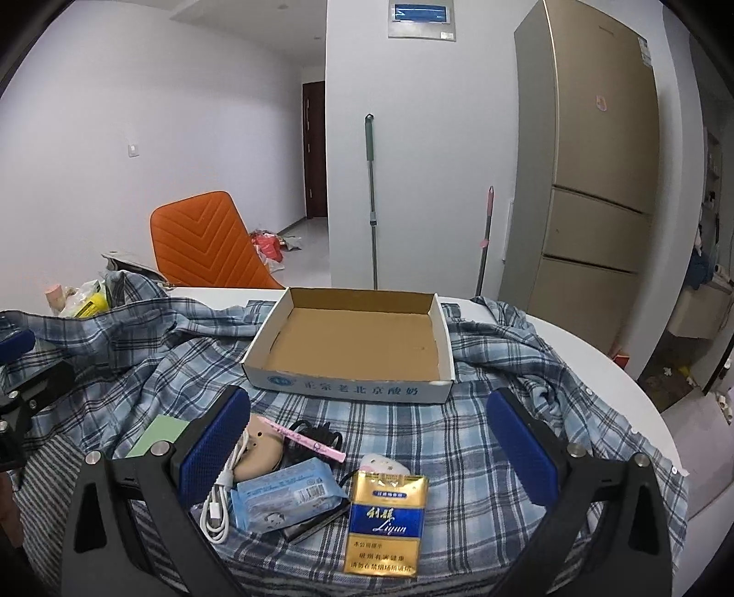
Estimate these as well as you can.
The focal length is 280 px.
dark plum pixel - not in this picture
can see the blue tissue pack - true
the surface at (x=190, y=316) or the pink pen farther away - the surface at (x=190, y=316)
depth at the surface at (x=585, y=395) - 27.1 centimetres
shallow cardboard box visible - true
